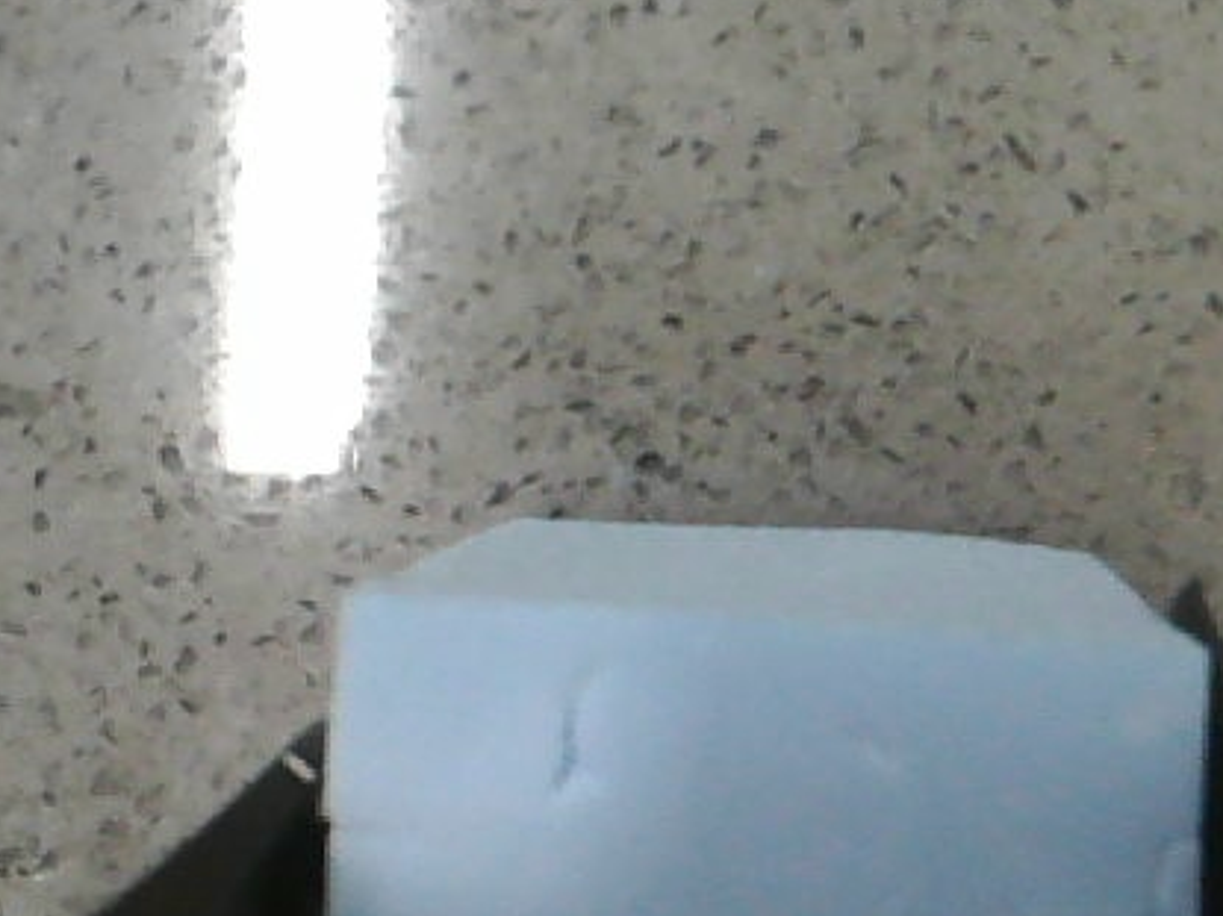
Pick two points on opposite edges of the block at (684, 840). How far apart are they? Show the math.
Actual span ≈ 5.7 cm
Opposite edges: (331, 840), (1197, 840)
Span in the image = 1197 − 331 = 866 px
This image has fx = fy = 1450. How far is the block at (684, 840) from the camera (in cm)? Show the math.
Distance from the camera = focal length × actual span ÷ span in the image = 1450 × 5.7 ÷ 866 = 9.5 cm
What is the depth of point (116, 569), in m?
0.15
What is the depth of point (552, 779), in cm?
9.7
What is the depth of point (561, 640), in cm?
9.7
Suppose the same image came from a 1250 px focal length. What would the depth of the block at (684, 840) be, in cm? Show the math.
Distance from the camera = focal length × actual span ÷ span in the image = 1250 × 5.7 ÷ 866 = 8.2 cm
